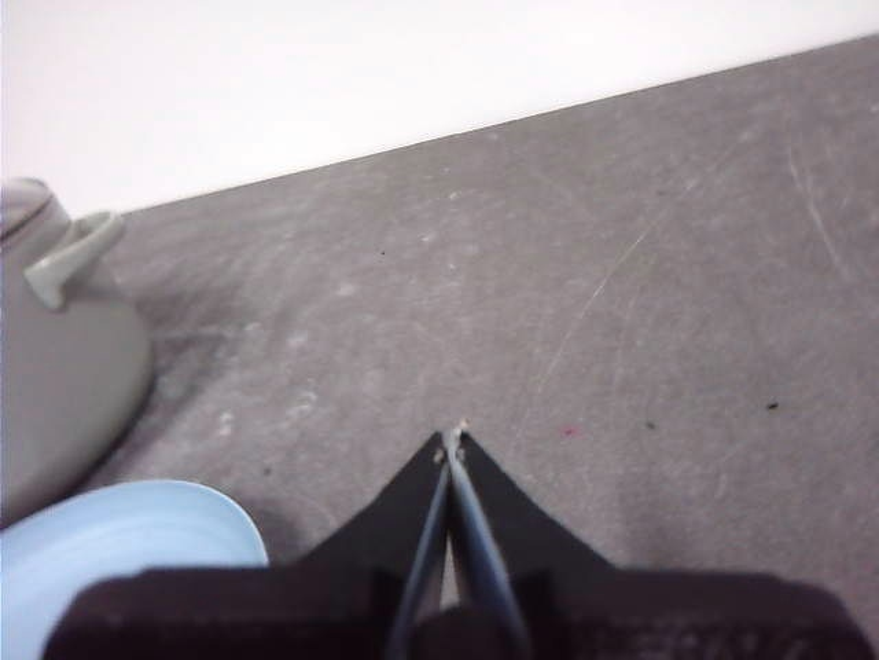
Operator: You're trying to reach the plate located at (127, 528). Move left or right?
Robot: left
Operator: Is the plate located at (127, 528) beyond where the jaws end up after a 70 millimeters advance along their pointing direction?
Robot: Yes.
